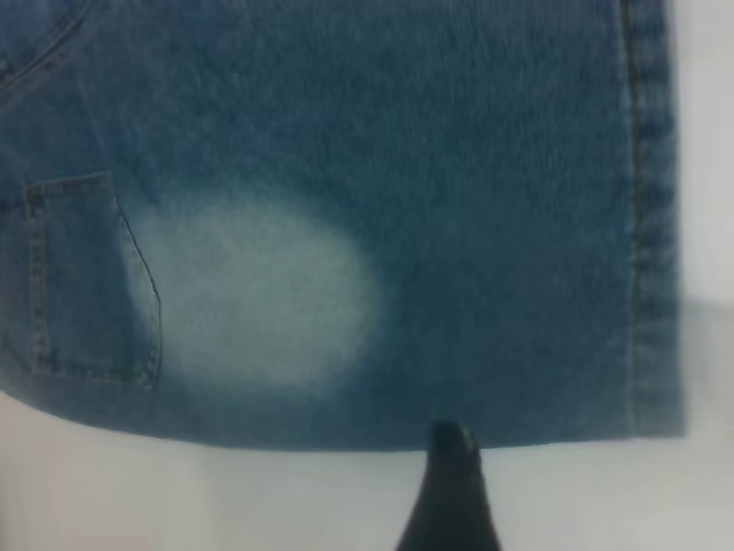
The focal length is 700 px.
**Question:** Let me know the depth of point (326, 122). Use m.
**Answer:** 0.302m.

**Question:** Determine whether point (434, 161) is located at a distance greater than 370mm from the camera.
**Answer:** No.

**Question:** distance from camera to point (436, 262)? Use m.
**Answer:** 0.285m.

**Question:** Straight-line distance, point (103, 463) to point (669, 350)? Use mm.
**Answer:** 325mm.

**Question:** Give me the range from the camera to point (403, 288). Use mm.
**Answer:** 294mm.

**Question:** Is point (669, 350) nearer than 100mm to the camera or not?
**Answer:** No.

